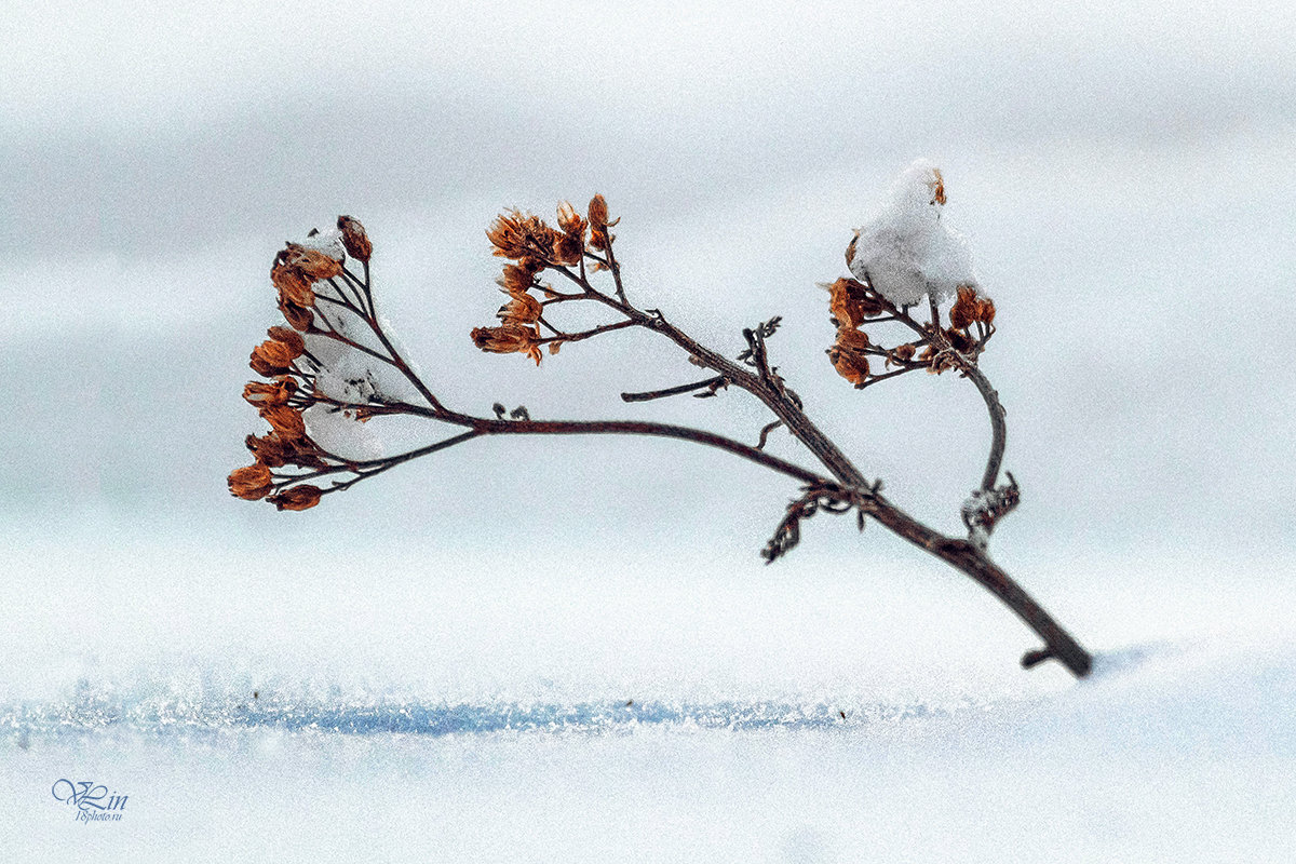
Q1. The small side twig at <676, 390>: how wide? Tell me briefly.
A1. Roughly 0.1 centimetres.

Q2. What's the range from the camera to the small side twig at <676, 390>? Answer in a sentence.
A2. It's roughly 19.2 centimetres from the lens.

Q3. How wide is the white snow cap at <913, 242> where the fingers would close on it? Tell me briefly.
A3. 1.2 centimetres

